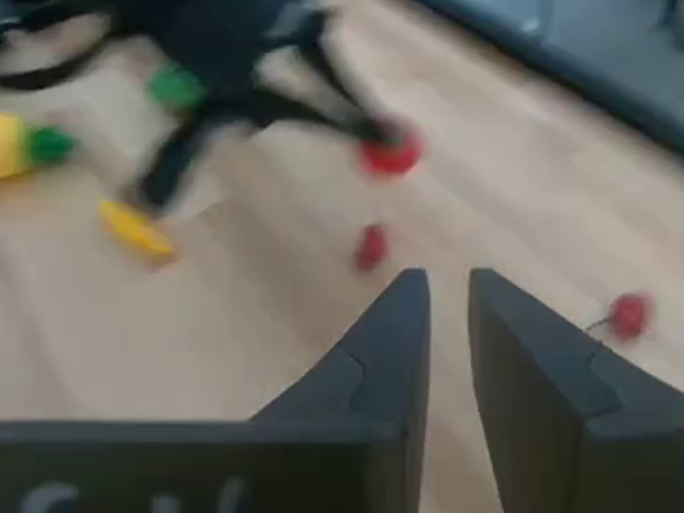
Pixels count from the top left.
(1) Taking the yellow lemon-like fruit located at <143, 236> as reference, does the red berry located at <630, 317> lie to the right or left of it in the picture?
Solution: right
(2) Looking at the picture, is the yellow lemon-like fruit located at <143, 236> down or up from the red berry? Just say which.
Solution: up
